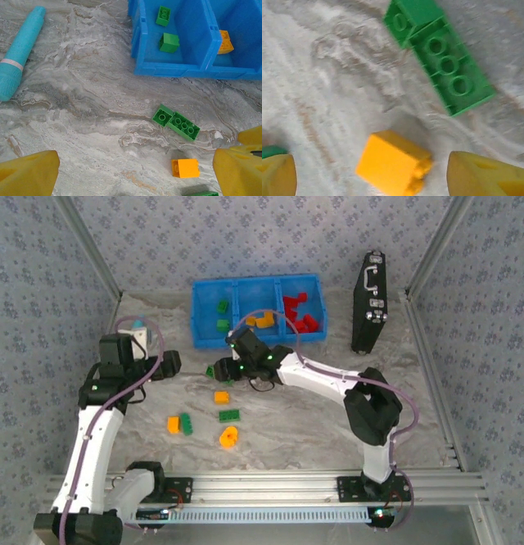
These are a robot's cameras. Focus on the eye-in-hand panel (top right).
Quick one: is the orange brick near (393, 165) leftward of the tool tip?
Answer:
Nope
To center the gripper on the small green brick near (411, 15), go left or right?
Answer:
Right
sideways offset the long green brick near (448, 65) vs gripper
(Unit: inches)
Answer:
Right 2.1 in
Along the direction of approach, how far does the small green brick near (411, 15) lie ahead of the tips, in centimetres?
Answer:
About 12.1 cm
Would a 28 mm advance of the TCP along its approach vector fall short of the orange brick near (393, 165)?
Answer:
Yep
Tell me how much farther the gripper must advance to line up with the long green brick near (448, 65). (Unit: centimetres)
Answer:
About 10.3 cm
